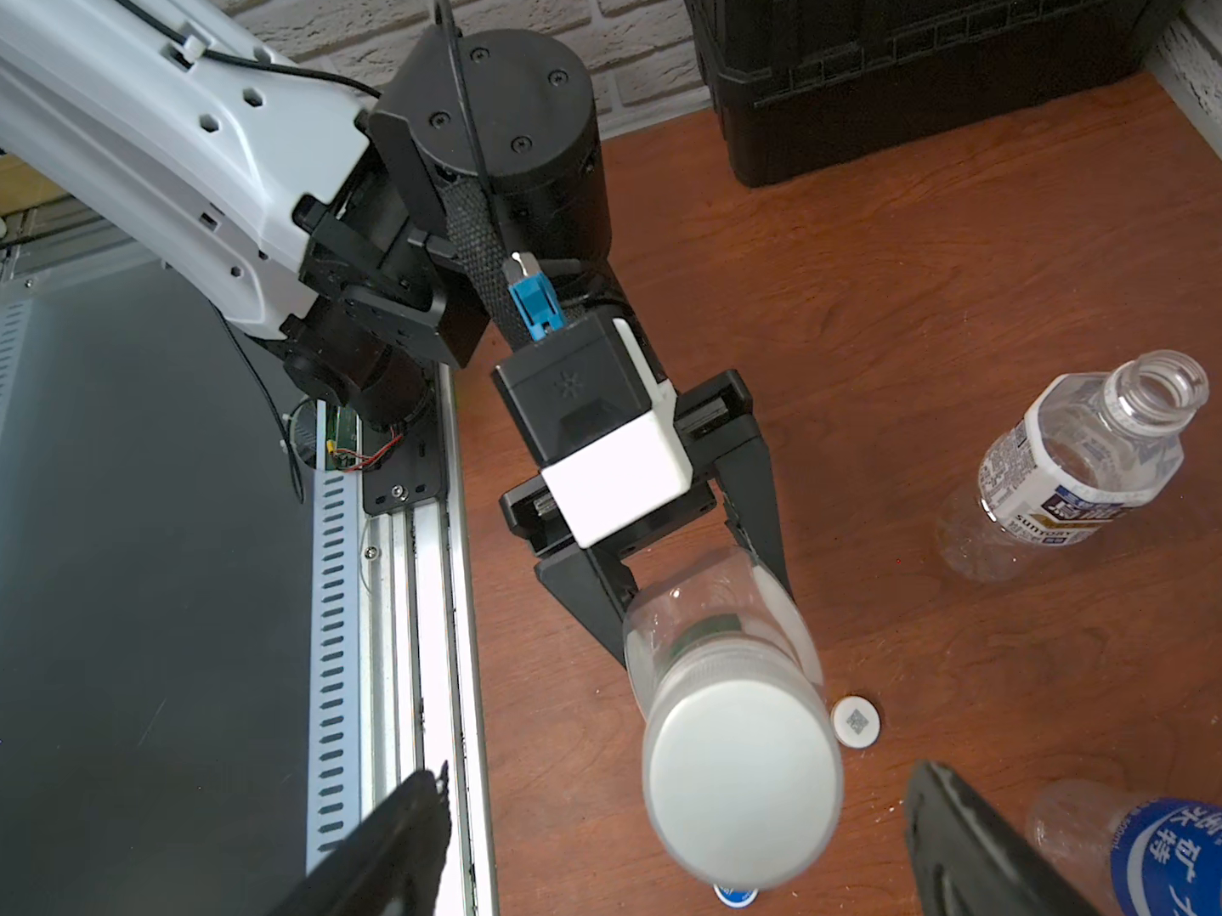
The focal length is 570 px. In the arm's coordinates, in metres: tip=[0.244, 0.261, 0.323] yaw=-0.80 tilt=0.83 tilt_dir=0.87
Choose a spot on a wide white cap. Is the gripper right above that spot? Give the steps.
Wide white cap: at (743, 794)
Where the gripper would land: (690, 796)
Error right in the image ≈ 0.008 m
Error up in the image ≈ 0.000 m
Image right, in the arm's axes = (cos(yaw), sin(yaw)) = (cos(-0.80), sin(-0.80)) = (0.697, -0.717)
Image up, in the arm's axes = (-sin(yaw), cos(yaw)) = (0.717, 0.697)
Move = error right * image right + error up * image up = 0.008 * (0.697, -0.717) + 0.000 * (0.717, 0.697) = (0.006, -0.006) m
Goal = tip + move = (0.244, 0.261) + (0.006, -0.006) = (0.250, 0.255) m
Length of the move = sqrt(0.006^2 + (-0.006)^2) = 0.008 m
Lined up (within 0.02 m)? 0.008 < 0.02, so yes
